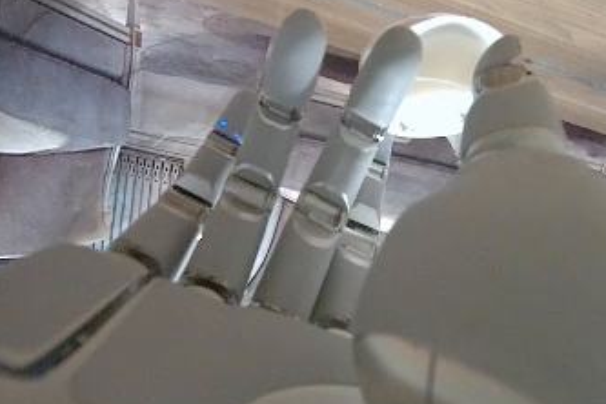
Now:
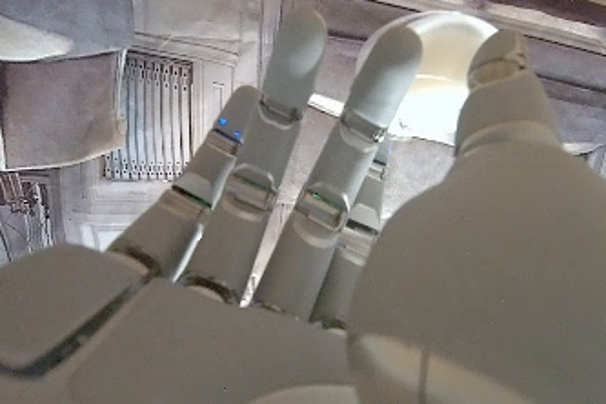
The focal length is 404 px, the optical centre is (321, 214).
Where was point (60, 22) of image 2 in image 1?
[59, 119]
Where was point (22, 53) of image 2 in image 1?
[17, 146]
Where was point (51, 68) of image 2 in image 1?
[43, 161]
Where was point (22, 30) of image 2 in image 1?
[20, 125]
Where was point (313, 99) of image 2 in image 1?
hidden
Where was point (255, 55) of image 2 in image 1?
hidden
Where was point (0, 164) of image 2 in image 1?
out of view
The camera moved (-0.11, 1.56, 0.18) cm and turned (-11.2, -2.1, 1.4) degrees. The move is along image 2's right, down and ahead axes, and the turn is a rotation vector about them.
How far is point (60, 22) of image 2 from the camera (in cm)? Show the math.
Same point in image 1: (59, 119)
Lens distortion: small, but non-square pixels can throw off triangulation
Depth by eye ~ 54.3 cm
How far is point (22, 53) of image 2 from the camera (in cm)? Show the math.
Same point in image 1: (17, 146)
Lens distortion: small, but non-square pixels can throw off triangulation
Depth by eye ~ 54.8 cm
